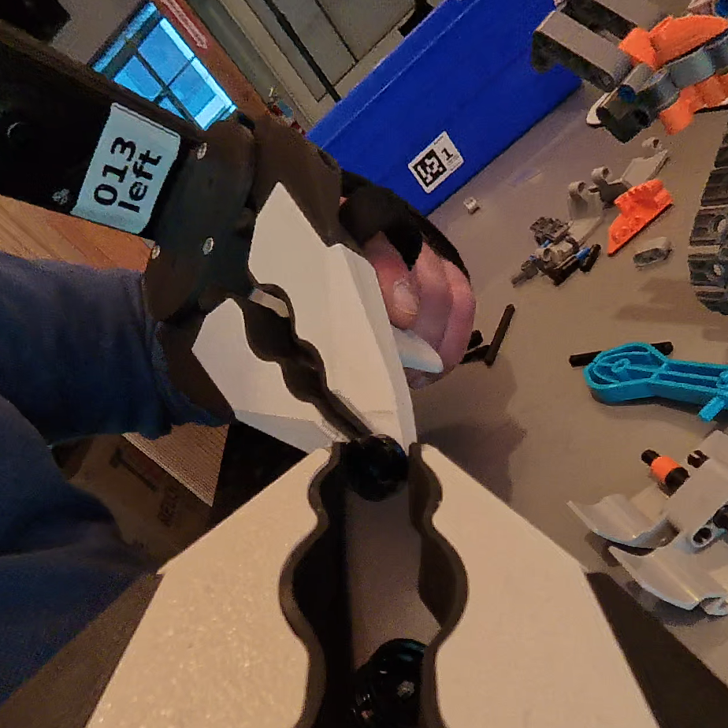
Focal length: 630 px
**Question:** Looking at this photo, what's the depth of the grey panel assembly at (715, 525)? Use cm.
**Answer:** 17.1

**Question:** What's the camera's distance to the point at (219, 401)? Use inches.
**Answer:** 8.1

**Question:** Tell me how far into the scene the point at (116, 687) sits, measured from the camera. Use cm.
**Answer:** 6.9

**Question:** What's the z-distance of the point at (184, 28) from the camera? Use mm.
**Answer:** 5140

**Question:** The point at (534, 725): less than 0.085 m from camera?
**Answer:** Yes

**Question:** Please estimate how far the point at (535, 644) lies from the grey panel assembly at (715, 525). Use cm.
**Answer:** 12.4

